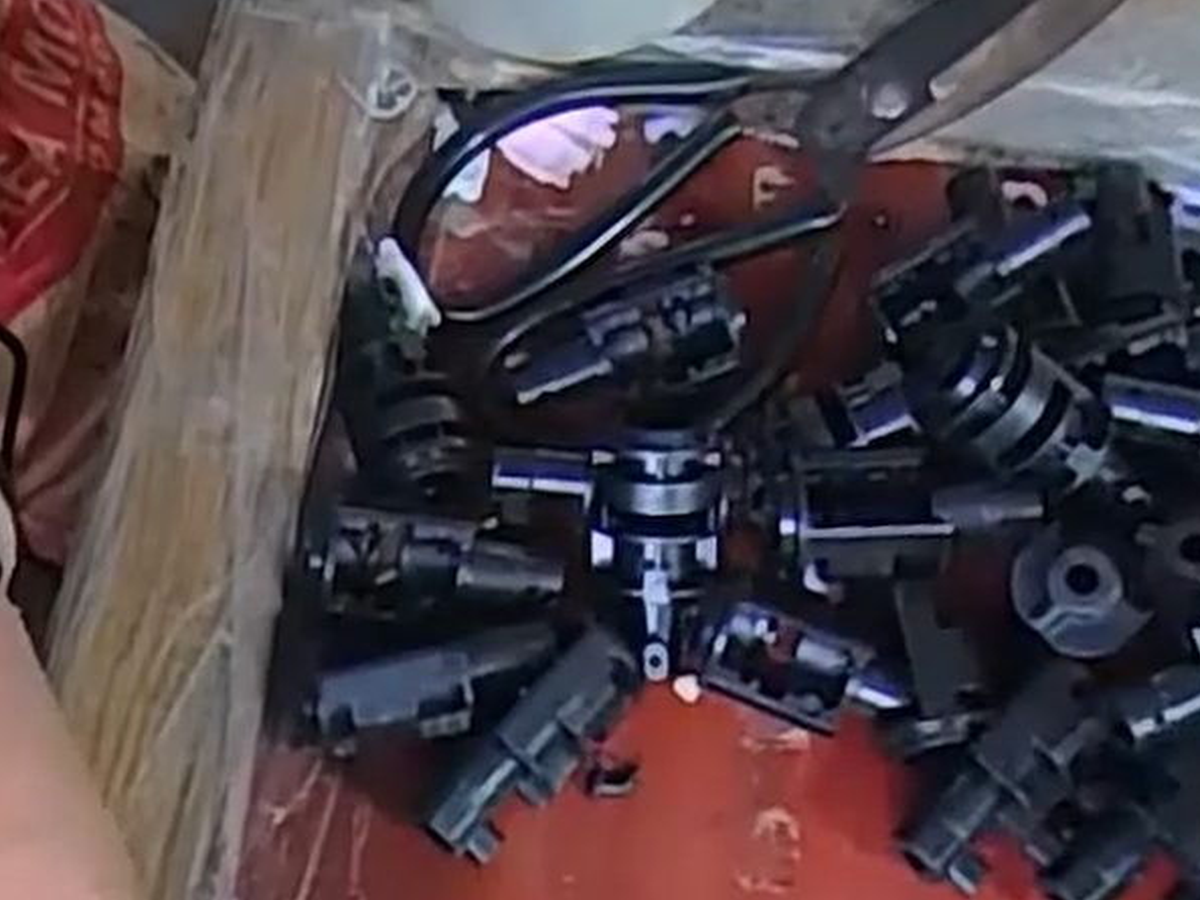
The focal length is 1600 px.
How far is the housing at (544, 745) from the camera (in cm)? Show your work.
Edges: (626, 646), (444, 846)
Real size: about 5.3 cm
Size in the image = sqrt((626 - 444)^2 + (846 - 646)^2) = 270 px
Depth = focal length * real size / size in the image = 1600 * 5.3 / 270 = 31.4 cm
